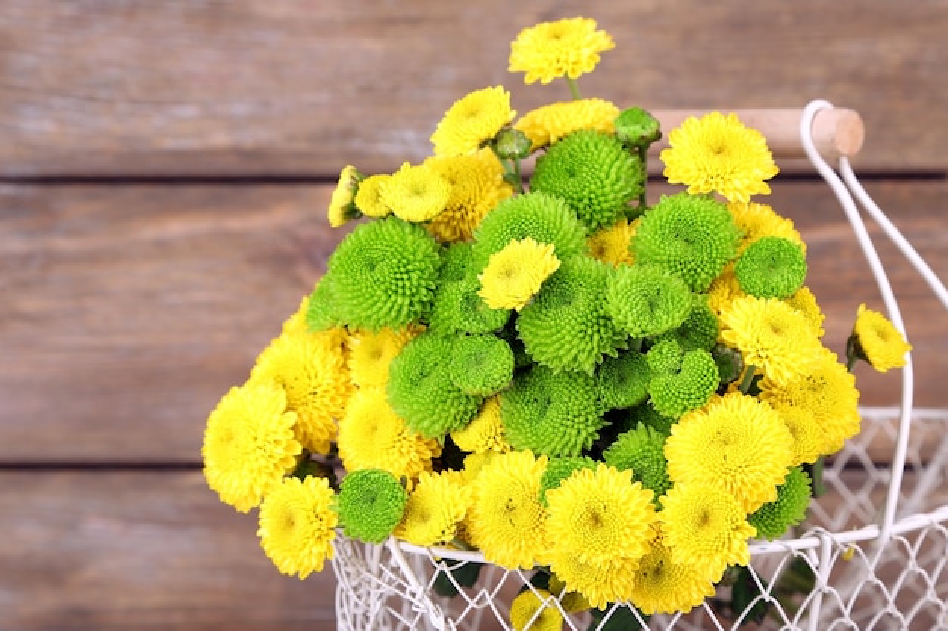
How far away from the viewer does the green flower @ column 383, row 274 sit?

487 mm.

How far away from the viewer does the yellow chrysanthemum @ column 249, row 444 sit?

498 mm.

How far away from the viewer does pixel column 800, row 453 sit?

473 mm.

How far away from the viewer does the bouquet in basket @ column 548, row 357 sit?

464 mm.

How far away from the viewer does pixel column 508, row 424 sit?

481 mm.

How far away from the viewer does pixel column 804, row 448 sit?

473 mm.

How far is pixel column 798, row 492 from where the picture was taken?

474 mm.

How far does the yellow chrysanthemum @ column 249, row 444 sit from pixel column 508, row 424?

91 mm.

